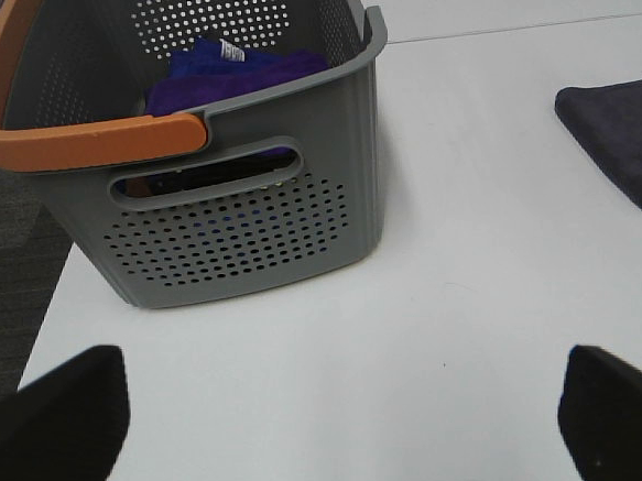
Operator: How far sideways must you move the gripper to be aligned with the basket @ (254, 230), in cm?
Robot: 6.3 left
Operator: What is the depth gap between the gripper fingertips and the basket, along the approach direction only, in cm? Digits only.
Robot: 26.9
